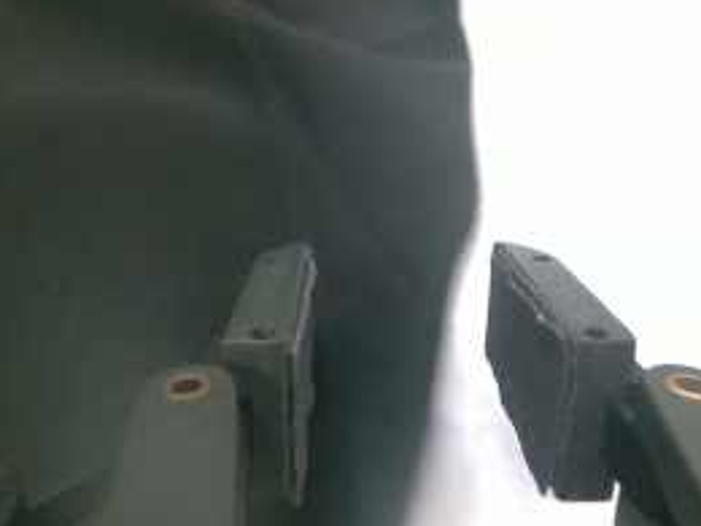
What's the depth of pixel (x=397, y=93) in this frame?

Estimated at 13.6 cm.

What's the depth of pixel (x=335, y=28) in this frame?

Estimated at 14.9 cm.

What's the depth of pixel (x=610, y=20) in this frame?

Estimated at 17.2 cm.

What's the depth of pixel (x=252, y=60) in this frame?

Estimated at 14.4 cm.

